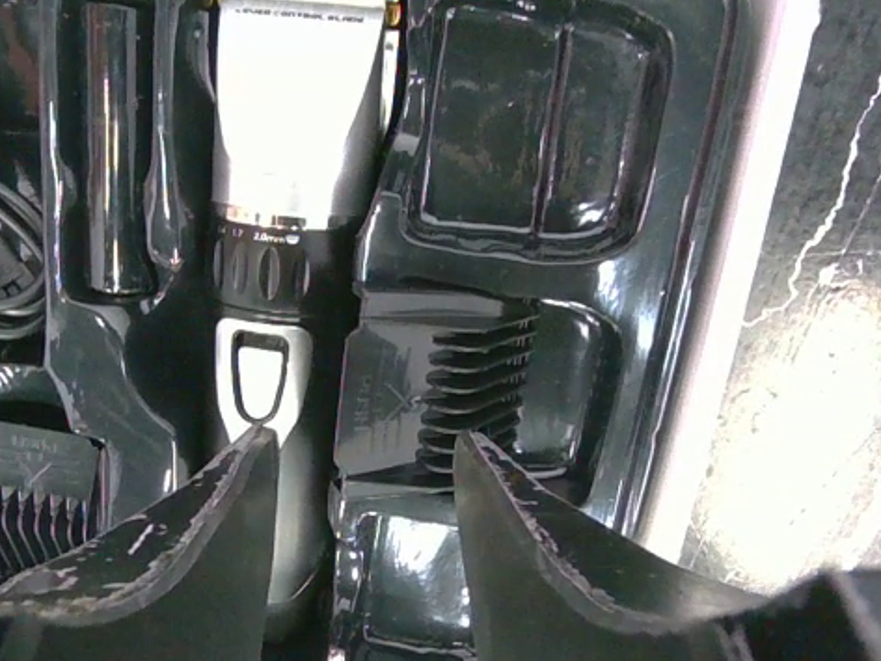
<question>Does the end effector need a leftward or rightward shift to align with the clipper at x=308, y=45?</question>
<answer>That's left.</answer>
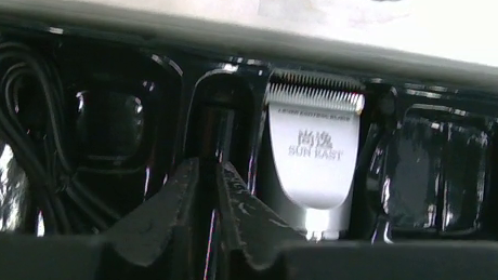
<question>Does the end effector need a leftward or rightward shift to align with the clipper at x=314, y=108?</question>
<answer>That's right.</answer>
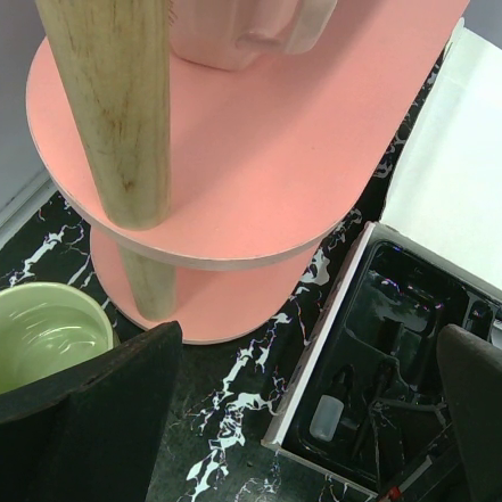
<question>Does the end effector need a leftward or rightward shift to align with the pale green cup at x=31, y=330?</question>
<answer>That's left.</answer>
